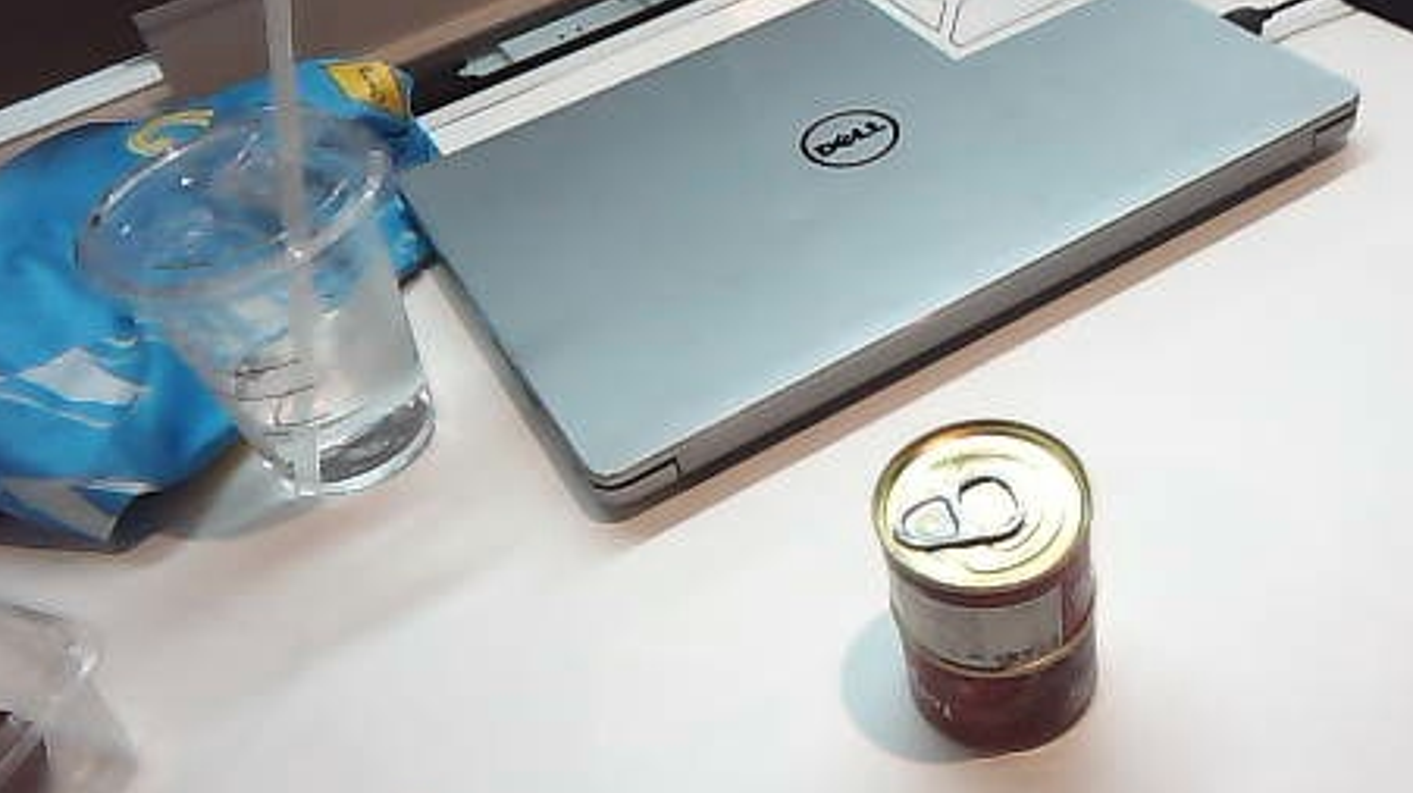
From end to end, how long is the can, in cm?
9 centimetres

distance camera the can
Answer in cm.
35 centimetres

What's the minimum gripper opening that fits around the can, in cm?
5 centimetres

